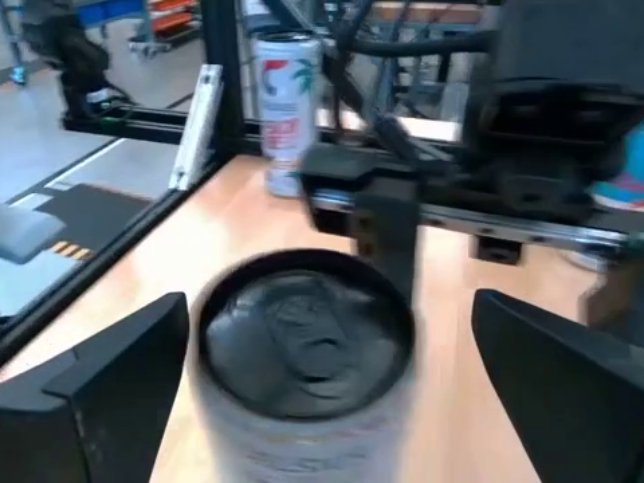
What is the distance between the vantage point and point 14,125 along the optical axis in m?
2.822

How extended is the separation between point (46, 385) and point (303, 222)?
0.362 m

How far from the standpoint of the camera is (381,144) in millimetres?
491

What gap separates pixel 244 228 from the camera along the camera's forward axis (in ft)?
1.343

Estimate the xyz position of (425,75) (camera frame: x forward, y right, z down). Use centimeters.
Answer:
(303.3, 70.0, -112.7)

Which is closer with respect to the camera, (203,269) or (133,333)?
(133,333)

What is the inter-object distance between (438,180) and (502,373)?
101 millimetres

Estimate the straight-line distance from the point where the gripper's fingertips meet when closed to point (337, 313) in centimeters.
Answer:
1.9

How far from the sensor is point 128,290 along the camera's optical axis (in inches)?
13.16

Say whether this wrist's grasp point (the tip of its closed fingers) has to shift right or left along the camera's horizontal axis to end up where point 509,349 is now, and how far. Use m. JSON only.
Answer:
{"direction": "right", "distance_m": 0.038}

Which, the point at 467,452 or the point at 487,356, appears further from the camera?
the point at 467,452

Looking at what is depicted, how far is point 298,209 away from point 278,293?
12.14 inches

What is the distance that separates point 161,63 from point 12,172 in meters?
1.894

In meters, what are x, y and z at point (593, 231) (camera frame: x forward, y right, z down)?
(0.173, 0.102, -0.004)

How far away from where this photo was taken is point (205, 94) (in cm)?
48.5

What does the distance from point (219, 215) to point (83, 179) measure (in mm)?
2133

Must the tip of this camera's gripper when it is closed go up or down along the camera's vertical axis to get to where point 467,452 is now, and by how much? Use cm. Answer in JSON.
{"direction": "down", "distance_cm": 9.3}

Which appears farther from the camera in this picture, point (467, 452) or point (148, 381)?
point (467, 452)

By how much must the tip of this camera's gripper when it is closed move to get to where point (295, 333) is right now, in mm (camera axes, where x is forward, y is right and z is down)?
(13, -8, 7)

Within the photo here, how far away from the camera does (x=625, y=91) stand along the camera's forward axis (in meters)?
0.134

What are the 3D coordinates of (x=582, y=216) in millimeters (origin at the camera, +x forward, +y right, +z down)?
(174, 98, -9)

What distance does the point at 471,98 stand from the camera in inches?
6.40

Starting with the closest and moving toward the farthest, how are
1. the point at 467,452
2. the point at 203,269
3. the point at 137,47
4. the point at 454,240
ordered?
the point at 467,452 < the point at 203,269 < the point at 454,240 < the point at 137,47

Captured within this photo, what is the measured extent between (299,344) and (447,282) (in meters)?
0.255

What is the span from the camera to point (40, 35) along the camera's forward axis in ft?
1.762

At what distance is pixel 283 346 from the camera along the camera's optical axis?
119mm

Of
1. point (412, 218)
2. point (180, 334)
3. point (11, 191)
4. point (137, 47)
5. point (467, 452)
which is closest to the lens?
point (180, 334)
